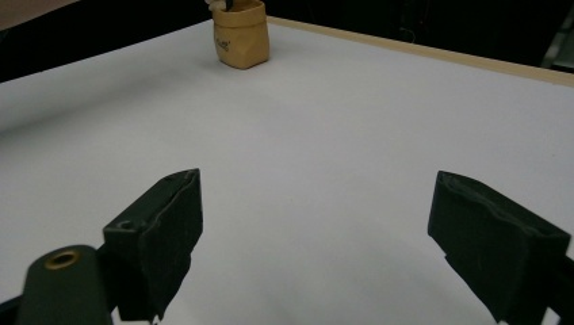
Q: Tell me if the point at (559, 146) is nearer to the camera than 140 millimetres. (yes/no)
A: No.
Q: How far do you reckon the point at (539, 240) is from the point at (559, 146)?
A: ~25.0 centimetres.
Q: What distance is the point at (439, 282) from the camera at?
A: ~16.8 centimetres.
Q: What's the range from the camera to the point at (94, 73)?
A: ~46.2 centimetres.
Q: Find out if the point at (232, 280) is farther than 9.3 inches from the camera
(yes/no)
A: No.
